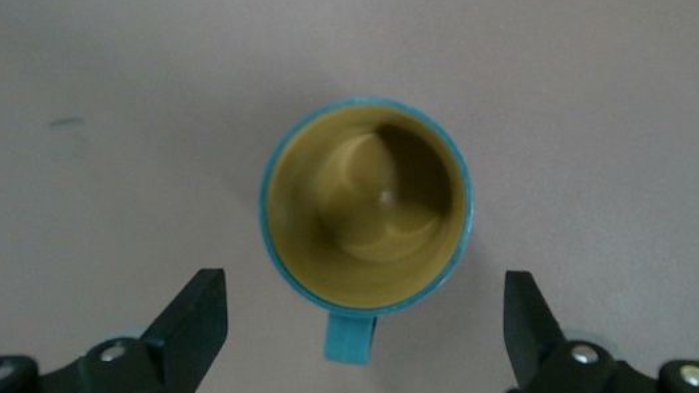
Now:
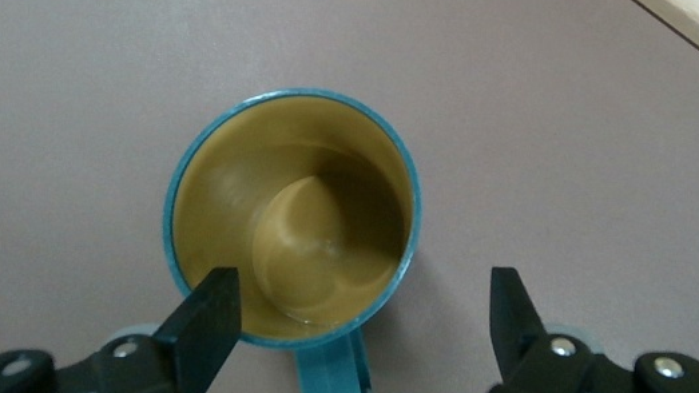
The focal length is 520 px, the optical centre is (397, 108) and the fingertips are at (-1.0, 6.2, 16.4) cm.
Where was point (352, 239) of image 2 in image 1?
[404, 193]
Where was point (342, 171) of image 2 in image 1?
[401, 133]
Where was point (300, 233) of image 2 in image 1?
[359, 180]
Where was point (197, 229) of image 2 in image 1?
[281, 186]
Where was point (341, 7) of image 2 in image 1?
out of view
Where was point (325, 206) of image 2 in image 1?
[383, 159]
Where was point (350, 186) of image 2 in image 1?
[407, 144]
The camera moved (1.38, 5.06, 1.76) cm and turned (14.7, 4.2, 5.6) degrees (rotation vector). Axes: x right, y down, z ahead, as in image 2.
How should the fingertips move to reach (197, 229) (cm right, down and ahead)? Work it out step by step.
In image 1: (281, 186)
Lens distortion: small
Corrected for the turn = (281, 186) rotated by (-14.7, -4.2, -5.6) degrees = (245, 349)
Parallax in y = 349 - 229 = 120 px
Pixels from centre = 349 - 108 = 241 px
Depth = (focal length * move down - pixels from centre * move ahead) / parallax = (520 * 5.06 - 241 * 1.76) / 120 = (2631.2 - 424.16) / 120 = 2207.04 / 120 = 18.4 cm
Right of the camera = (x - centre x) * depth / focal length = (197 - 397) * 18.4 / 520 = -7.1 cm
Down from the camera = (y - centre y) * depth / focal length = (229 - 108) * 18.4 / 520 = 4.3 cm
From the fingertips = (right, down, depth) - fingertips = (-7.1, 4.3, 18.4) - (-1.0, 6.2, 16.4) = (-6.1, -1.9, 2.0) cm
Is that point where the fingertips would close? no
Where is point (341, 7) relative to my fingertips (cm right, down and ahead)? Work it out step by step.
In image 1: out of view, so can't triangulate
Depth by eye: about 30.9 cm
Right of the camera = (x - centre x) * depth / focal length = (341 - 397) * 30.9 / 520 = -3.3 cm
Down from the camera = (y - centre y) * depth / focal length = (7 - 108) * 30.9 / 520 = -6.0 cm
From the fingertips = (right, down, depth) - fingertips = (-3.3, -6.0, 30.9) - (-1.0, 6.2, 16.4) = (-2.3, -12.2, 14.5) cm
Is that point where the fingertips would close? no
